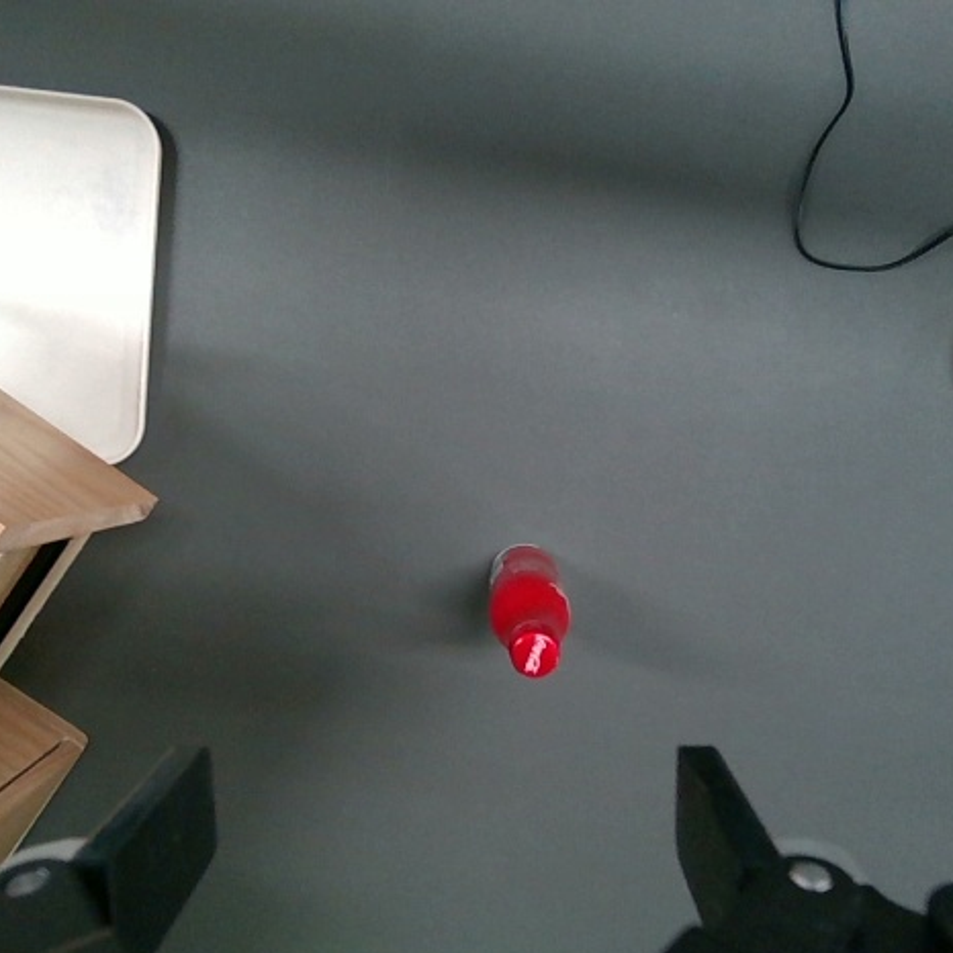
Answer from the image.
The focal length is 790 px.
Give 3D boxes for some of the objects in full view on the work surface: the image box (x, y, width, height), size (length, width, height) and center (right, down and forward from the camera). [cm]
red bottle: [491, 544, 80, 133], [4.4, 4.2, 18.9], [3.3, 7.6, 52.3] cm

